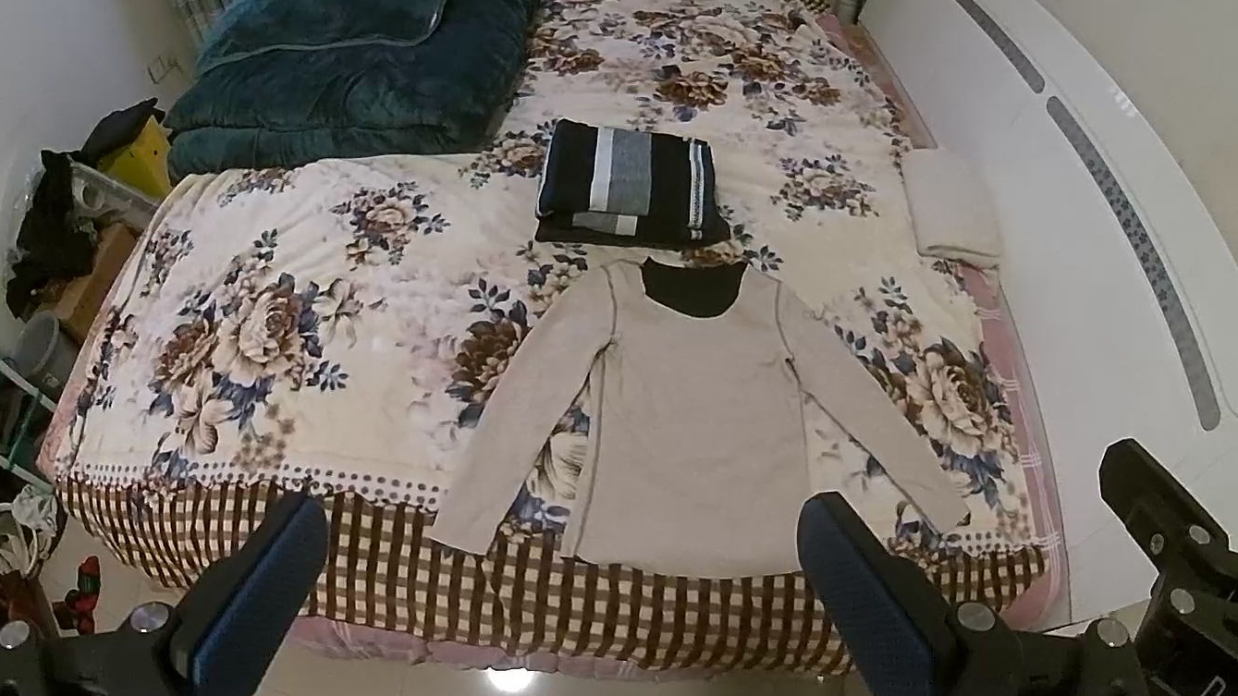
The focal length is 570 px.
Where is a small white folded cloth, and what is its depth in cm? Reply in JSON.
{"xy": [951, 206], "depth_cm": 89.0}
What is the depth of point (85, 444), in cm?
75.3
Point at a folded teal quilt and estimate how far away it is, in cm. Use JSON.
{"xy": [360, 54], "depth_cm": 104.0}
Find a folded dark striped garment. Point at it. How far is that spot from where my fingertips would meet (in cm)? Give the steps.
Where the fingertips would meet: pixel (560, 477), depth ≈ 13.1 cm
Folded dark striped garment: pixel (628, 183), depth ≈ 87.8 cm
Forward = object depth - fingertip depth = 87.8 - 13.1 = 74.7 cm
Right of the fingertips ≈ 10.6 cm
Down from the fingertips ≈ -26.5 cm
Straight-line distance = √(forward² + right² + down²) = √(74.7² + 10.6² + (-26.5)²) = 80.0 cm
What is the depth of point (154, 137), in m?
1.518
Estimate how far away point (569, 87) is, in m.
1.150
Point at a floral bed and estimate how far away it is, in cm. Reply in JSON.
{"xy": [300, 340], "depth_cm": 83.5}
